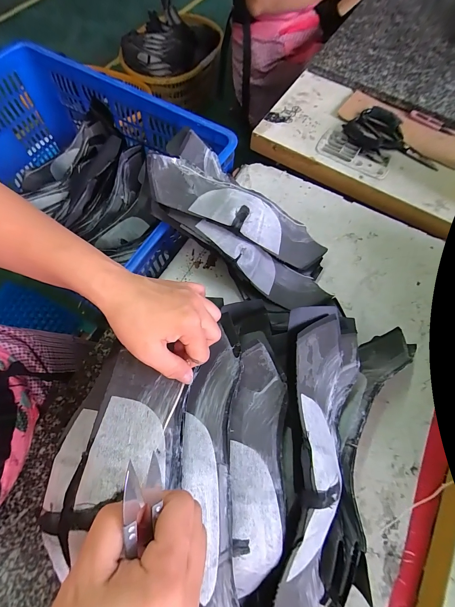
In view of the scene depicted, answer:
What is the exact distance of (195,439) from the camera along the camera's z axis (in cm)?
24.2

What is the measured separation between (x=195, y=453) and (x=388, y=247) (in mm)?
482

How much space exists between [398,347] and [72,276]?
1.356 feet

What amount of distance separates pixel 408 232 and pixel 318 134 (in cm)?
26.7

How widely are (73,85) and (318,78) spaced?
574mm

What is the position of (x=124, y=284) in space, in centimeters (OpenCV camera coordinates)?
(-8.3, -1.5, 22.5)

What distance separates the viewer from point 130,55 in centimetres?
150.1

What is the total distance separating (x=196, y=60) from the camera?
62.01 inches

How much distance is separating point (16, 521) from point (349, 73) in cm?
97.5

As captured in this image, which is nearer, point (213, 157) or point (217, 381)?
point (217, 381)

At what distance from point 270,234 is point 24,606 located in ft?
1.764

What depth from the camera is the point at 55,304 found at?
69.0 centimetres

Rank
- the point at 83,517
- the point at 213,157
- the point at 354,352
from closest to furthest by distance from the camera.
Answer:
the point at 83,517 → the point at 354,352 → the point at 213,157

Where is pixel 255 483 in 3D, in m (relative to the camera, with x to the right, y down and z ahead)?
(0.025, 0.157, 0.242)

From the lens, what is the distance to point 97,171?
69.1 cm

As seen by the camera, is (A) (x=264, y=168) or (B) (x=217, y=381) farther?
(A) (x=264, y=168)

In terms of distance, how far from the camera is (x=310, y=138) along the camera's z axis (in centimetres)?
57.1

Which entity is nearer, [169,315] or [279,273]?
[169,315]

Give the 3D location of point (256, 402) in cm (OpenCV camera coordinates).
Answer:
(2.8, 9.7, 27.3)

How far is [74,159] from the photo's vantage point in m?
0.741

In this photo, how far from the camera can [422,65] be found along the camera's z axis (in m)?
0.619

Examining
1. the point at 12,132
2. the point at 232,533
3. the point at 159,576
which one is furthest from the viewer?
the point at 12,132

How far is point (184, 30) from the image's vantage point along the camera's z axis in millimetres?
1548
